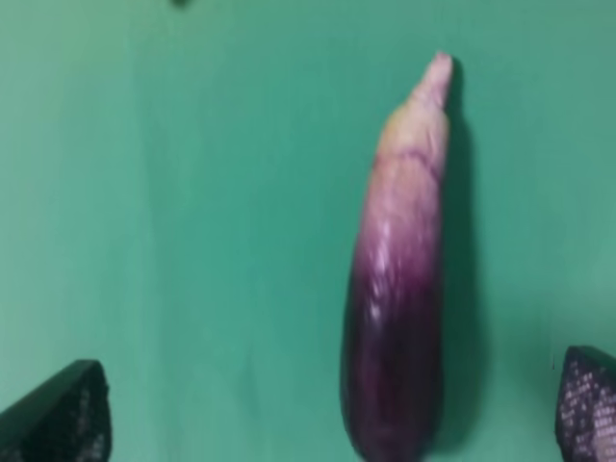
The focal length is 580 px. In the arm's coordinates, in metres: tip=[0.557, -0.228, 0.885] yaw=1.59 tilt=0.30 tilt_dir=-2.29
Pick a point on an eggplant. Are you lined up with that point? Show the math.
Eggplant: at (390, 365)
Where the gripper would land: (376, 268)
Gap right in the image ~ 0.005 m
Gap up in the image ~ -0.036 m
Image right, in the arm's axes = (cos(yaw), sin(yaw)) = (cos(1.59), sin(1.59)) = (-0.019, 1.000)
Image up, in the arm's axes = (-sin(yaw), cos(yaw)) = (-1.000, -0.019)
Move = gap right * image right + gap up * image up = 0.005 * (-0.019, 1.000) + (-0.036) * (-1.000, -0.019) = (0.036, 0.006) m
Goal = tip + move = (0.557, -0.228) + (0.036, 0.006) = (0.593, -0.222) m
Length of the move = sqrt(0.036**2 + 0.006**2) = 0.036 m
Lined up (within 0.02 m)? 0.036 >= 0.02, so no
